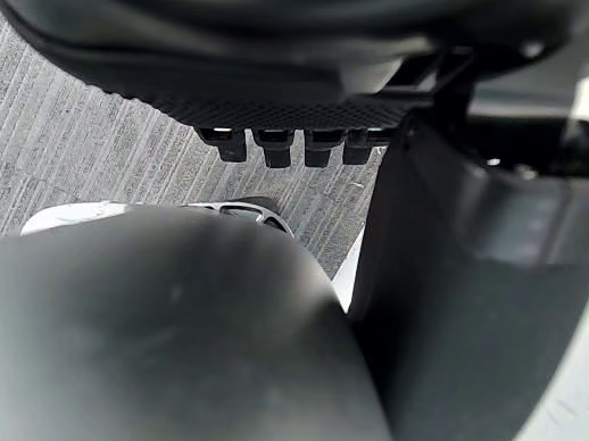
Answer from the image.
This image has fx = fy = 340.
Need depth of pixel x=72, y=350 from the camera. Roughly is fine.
around 2 in
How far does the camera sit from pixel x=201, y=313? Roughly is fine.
around 3 in
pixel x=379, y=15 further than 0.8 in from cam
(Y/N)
Y
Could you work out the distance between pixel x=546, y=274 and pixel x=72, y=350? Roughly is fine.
around 3 in
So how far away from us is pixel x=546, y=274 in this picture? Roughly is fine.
around 2 in
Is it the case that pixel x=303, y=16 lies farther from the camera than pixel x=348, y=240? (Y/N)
N
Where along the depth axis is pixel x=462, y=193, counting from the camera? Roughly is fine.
around 2 in
